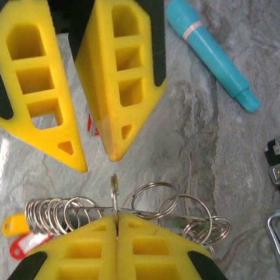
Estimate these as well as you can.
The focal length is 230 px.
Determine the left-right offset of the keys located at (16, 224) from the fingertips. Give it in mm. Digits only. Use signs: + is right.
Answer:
-103
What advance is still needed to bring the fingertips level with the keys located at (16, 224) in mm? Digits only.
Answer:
106
